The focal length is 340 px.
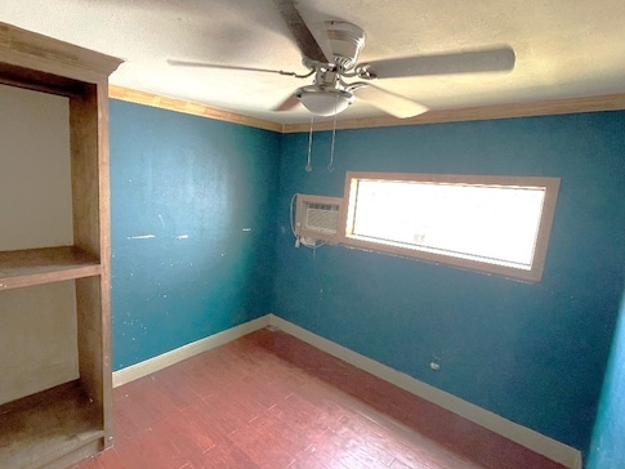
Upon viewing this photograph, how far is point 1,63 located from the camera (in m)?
1.29

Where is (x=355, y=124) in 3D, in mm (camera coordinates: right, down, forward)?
(342, -943, 2947)

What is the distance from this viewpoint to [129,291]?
8.12ft

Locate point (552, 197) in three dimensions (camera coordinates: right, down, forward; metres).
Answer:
(1.43, -0.22, 2.23)

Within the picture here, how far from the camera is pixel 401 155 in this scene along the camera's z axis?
2.79 meters

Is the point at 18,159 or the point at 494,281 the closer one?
the point at 18,159

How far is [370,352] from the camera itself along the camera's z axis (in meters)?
3.10

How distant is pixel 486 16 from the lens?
1112 millimetres

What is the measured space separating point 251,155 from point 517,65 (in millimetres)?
2228

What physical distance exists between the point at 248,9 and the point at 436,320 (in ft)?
8.00

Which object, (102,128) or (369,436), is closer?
(102,128)

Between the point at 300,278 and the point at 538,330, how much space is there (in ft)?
6.44

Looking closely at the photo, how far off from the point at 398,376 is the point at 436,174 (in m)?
1.67

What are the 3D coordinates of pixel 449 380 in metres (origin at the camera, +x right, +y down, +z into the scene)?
(1.01, 1.11, 2.71)

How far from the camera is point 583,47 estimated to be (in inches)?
52.6

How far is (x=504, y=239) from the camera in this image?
2526 mm

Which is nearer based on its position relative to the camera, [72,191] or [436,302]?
[72,191]

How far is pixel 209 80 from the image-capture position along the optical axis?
1899mm

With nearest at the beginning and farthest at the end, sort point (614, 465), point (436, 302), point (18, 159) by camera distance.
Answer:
point (614, 465) → point (18, 159) → point (436, 302)

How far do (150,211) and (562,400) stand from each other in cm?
305

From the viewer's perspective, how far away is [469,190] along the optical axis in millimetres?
2629

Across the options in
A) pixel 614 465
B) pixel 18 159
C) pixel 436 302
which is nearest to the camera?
pixel 614 465

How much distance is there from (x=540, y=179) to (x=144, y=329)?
2.99 metres
